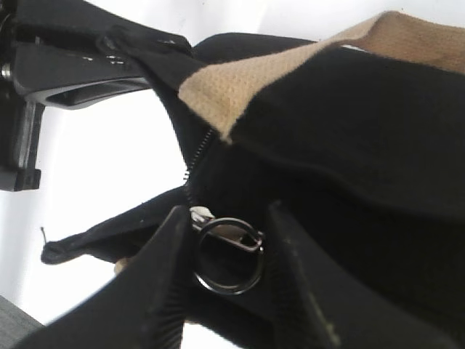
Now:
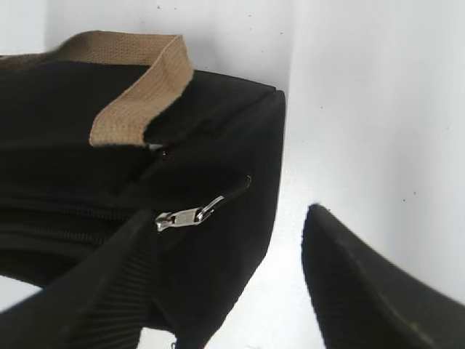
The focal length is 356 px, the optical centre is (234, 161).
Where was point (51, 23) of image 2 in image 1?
out of view
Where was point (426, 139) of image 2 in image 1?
out of view
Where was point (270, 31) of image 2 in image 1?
out of view
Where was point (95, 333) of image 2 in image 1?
on the gripper
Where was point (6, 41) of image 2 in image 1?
[217, 10]
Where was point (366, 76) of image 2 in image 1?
out of view
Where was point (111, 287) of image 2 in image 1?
on the gripper
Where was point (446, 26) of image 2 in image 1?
out of view
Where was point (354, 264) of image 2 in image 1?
on the gripper
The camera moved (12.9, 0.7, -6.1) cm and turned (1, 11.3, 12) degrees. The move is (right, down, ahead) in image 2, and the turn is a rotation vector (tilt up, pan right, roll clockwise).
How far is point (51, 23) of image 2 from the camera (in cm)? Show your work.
In image 1: out of view, so can't triangulate
Depth ~ 34.8 cm
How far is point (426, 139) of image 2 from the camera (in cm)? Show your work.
In image 1: out of view, so can't triangulate
Depth ~ 29.9 cm
